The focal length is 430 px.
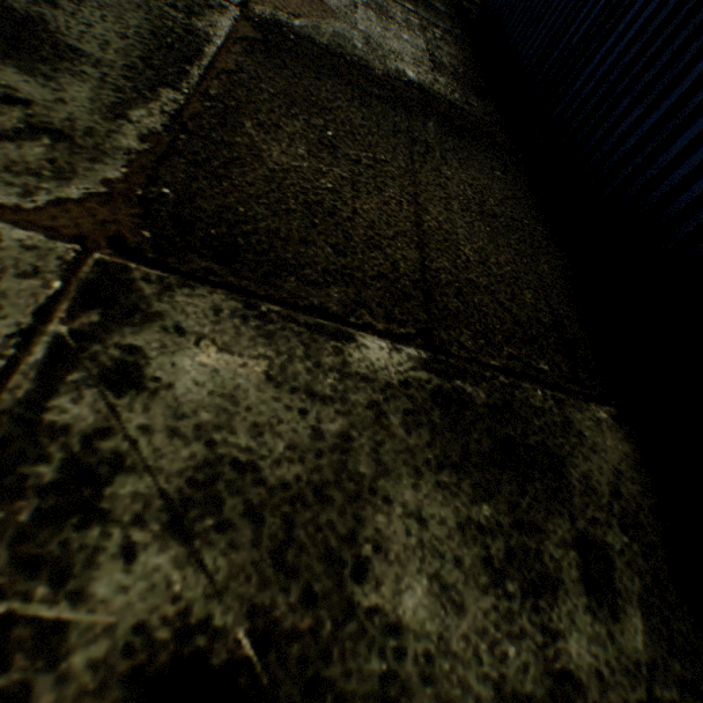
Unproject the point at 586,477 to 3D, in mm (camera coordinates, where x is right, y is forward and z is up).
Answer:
(1590, 2916, -856)

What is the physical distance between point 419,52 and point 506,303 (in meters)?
5.78

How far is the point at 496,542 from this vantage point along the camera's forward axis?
2.34 meters

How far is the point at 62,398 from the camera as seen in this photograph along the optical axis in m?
1.90

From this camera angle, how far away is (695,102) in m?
3.97

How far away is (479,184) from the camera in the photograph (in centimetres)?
507

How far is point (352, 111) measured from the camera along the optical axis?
4.83 meters

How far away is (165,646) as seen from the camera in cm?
155

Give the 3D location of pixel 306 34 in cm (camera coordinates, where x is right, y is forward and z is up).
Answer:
(-58, 565, 412)

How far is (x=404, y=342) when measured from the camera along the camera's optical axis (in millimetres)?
2979

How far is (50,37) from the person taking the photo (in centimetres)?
340

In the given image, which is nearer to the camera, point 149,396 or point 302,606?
point 302,606

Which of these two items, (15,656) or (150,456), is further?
(150,456)

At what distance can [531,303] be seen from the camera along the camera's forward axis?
3.97 metres

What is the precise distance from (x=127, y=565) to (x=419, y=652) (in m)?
1.27

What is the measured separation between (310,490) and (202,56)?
4281 mm

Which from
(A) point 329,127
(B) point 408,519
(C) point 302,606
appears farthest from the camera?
(A) point 329,127

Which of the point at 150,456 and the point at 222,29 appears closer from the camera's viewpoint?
the point at 150,456

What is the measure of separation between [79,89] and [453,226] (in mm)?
3233

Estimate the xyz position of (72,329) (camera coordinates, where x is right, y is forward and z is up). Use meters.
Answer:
(-1.35, 2.10, 0.11)

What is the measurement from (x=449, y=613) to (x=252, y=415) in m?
1.33

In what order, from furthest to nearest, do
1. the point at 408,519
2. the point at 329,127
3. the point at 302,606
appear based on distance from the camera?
the point at 329,127 → the point at 408,519 → the point at 302,606

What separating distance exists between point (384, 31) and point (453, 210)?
15.5 ft
